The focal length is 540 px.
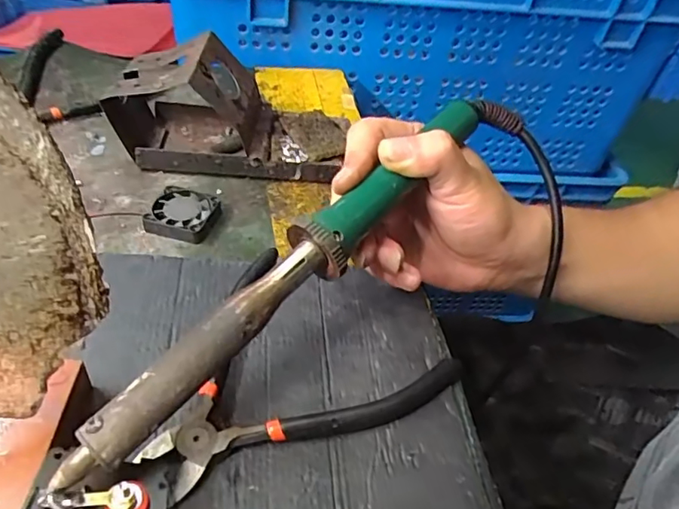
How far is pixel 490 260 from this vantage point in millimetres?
300

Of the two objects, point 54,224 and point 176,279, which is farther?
point 176,279

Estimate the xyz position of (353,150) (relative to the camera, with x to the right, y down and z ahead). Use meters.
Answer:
(0.007, -0.053, 0.275)

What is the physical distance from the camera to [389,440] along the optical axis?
0.261m

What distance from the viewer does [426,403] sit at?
276mm

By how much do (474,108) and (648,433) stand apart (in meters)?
0.276

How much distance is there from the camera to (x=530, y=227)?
308 mm

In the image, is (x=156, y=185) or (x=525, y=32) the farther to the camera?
(x=525, y=32)

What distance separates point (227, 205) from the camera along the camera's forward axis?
1.242ft

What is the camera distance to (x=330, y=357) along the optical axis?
0.952ft

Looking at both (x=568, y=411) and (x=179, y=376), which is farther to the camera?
(x=568, y=411)

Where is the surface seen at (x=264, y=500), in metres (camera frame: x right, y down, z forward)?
(-0.033, 0.106, 0.233)

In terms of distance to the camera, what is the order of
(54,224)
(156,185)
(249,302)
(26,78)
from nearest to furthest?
(54,224) < (249,302) < (156,185) < (26,78)

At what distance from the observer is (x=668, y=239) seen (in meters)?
0.363

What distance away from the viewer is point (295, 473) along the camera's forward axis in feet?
0.797

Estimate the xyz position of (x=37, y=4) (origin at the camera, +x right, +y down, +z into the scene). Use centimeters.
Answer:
(-88.7, -73.3, 155.7)

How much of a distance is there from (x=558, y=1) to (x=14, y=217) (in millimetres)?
550

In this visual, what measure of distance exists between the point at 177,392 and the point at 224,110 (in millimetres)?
221

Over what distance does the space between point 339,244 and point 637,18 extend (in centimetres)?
49.4

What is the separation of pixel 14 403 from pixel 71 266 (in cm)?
6.0

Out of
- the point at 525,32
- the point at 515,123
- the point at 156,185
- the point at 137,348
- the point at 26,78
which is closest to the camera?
the point at 137,348

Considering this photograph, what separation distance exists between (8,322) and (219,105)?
20.8 cm

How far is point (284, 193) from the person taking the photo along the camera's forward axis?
1.313 ft
